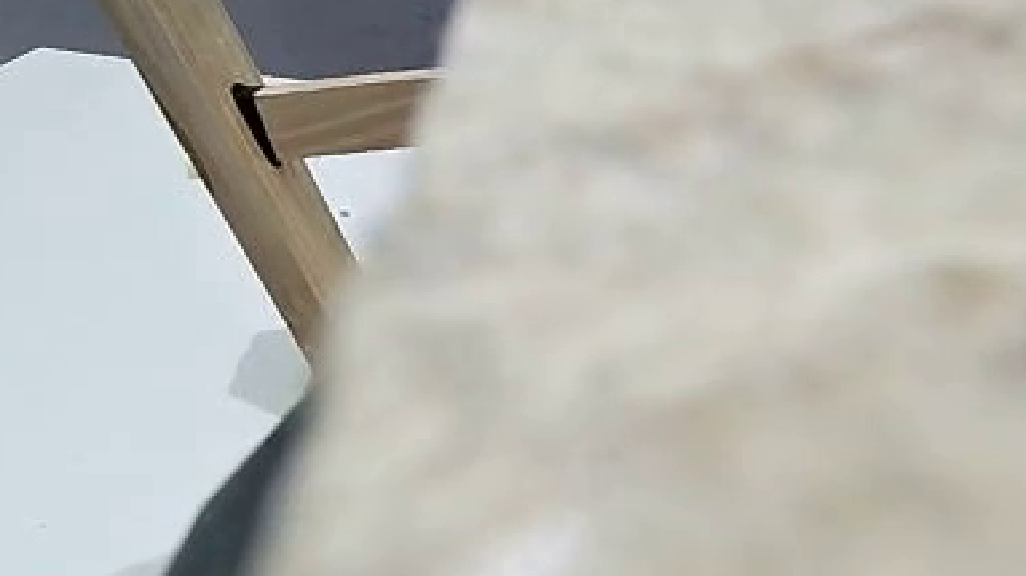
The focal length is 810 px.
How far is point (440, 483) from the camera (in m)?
0.06
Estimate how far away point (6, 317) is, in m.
0.42
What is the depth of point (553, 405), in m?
0.06
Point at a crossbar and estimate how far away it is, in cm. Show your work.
Position in the image: (346, 111)
Edges: (340, 77), (347, 155)
Span in pixels = √((347 - 340)² + (155 - 77)²) = 78 px
Real span ≈ 2.2 cm
Depth = focal length · real span / span in pixels = 810 · 2.2 / 78 = 22.8 cm
